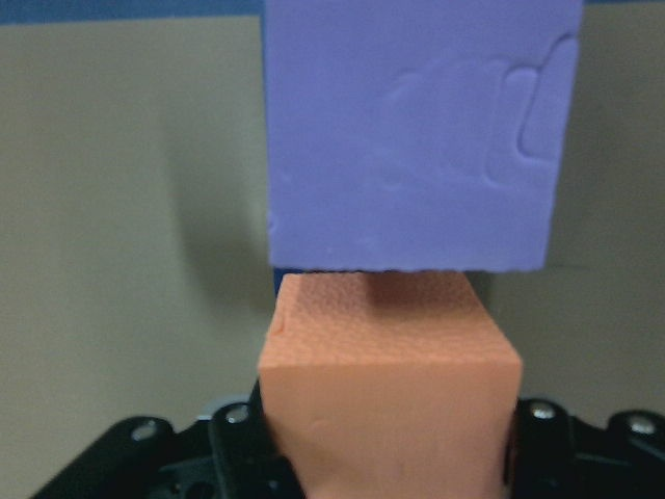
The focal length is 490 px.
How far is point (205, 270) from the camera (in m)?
0.165
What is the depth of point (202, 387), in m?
0.177
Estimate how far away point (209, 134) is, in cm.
15.3
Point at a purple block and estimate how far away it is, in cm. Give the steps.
Position in the image: (419, 111)
Edge pixels: (268, 135), (563, 135)
Size in the image = 563 - 268 = 295 px
Actual size: about 5.7 cm
Depth = focal length * actual size / size in the image = 490 * 5.7 / 295 = 9.5 cm
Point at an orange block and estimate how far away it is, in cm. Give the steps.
Position in the image: (389, 371)
Edge pixels: (261, 385), (517, 385)
Size in the image = 517 - 261 = 256 px
Actual size: about 5.6 cm
Depth = focal length * actual size / size in the image = 490 * 5.6 / 256 = 10.7 cm
